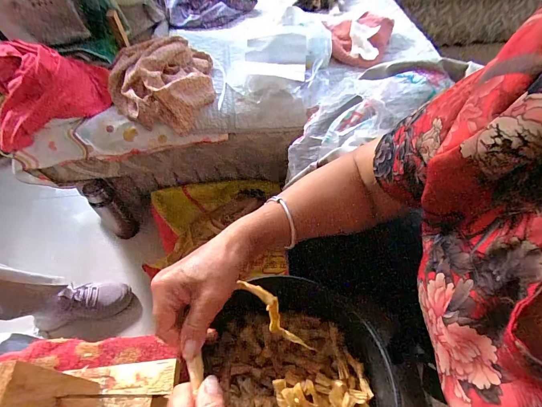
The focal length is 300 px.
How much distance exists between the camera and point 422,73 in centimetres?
53.4

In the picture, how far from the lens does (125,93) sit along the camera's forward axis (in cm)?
65.8

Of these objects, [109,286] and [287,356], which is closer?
[287,356]

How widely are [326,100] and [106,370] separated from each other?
50.1 centimetres

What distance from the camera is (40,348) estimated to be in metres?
0.372

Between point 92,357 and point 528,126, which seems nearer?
point 528,126

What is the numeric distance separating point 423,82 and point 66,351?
0.671 m

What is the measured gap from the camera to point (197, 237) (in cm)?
94.8

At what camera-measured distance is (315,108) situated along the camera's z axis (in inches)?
26.75

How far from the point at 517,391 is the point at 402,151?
8.14 inches

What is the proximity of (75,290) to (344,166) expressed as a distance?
2.512ft

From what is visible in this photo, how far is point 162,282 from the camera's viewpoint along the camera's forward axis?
26.6cm

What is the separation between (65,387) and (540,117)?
0.427 metres

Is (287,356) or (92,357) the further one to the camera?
(287,356)

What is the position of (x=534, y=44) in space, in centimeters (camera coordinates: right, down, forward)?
(16.1, -9.7, 18.4)

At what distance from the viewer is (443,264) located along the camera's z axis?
10.86 inches

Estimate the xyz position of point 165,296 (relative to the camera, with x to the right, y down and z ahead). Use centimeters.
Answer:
(-9.2, 8.1, 26.2)

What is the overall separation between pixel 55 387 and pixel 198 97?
55.7 centimetres

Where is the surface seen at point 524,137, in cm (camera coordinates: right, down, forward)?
(15.1, -4.0, 17.9)

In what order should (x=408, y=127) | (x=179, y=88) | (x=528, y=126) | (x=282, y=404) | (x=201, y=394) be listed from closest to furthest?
(x=528, y=126) < (x=201, y=394) < (x=408, y=127) < (x=282, y=404) < (x=179, y=88)

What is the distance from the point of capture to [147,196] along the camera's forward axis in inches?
37.86

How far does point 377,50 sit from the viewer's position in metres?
0.744

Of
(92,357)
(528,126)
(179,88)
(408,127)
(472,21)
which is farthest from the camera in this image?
(472,21)
